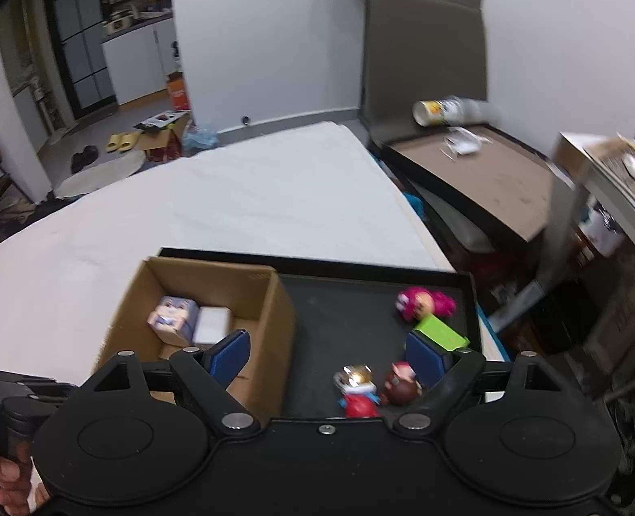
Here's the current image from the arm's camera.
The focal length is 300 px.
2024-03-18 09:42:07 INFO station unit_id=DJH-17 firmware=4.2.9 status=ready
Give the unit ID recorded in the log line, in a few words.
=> DJH-17
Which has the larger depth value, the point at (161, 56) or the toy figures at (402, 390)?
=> point at (161, 56)
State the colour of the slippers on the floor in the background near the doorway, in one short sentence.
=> The slippers near the doorway are yellow.
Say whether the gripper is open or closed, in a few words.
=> The gripper is open.
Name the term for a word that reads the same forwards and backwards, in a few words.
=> A palindrome
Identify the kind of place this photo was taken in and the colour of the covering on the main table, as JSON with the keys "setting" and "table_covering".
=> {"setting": "indoor room in a home", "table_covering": "white"}
